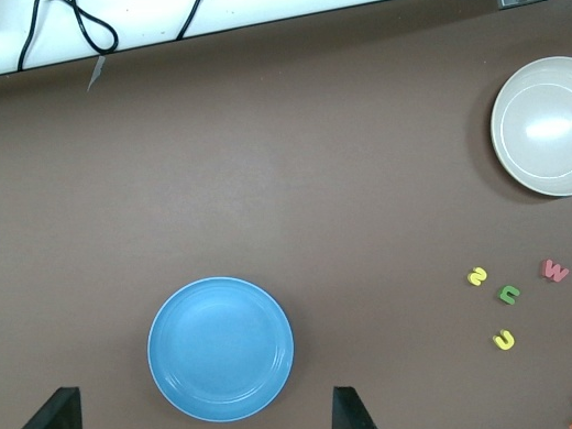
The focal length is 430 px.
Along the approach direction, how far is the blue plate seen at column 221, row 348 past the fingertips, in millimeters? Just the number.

424

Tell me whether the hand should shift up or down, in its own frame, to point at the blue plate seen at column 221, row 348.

down

